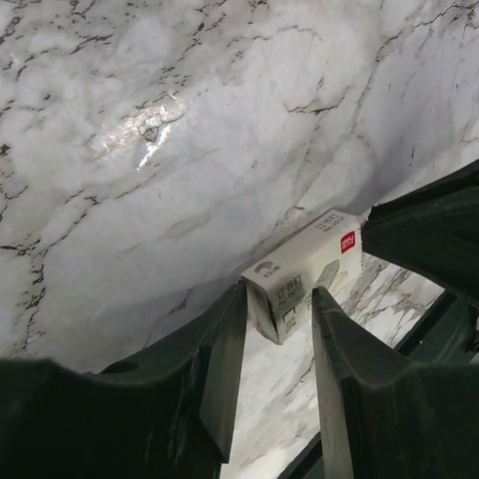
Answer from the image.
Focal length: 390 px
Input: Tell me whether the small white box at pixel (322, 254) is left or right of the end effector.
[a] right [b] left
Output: [a] right
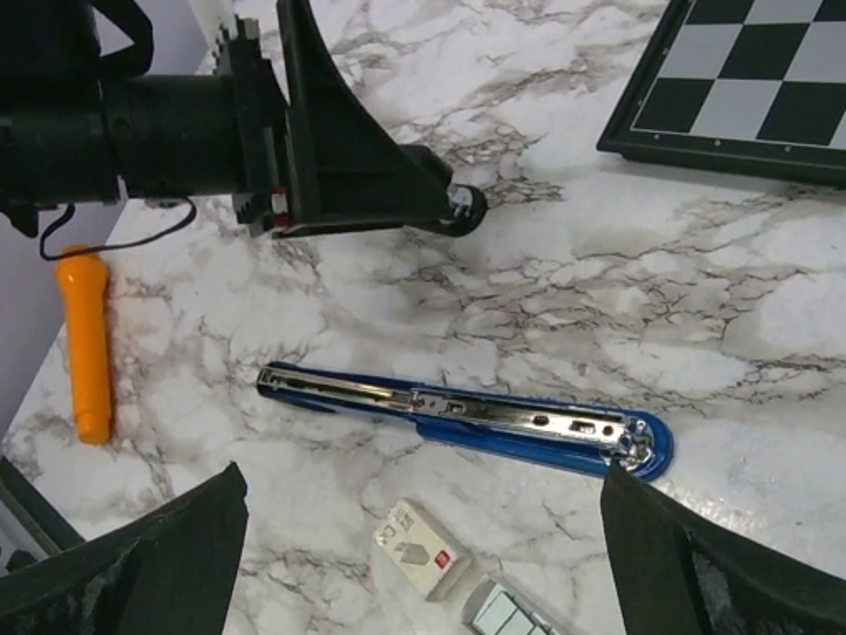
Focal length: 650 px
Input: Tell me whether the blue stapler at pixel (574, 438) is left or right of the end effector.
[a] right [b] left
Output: [a] right
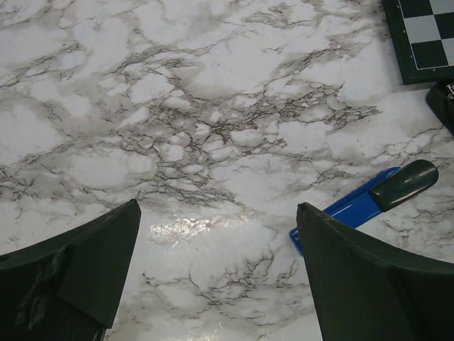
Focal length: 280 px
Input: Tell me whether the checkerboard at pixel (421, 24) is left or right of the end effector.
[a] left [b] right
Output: [b] right
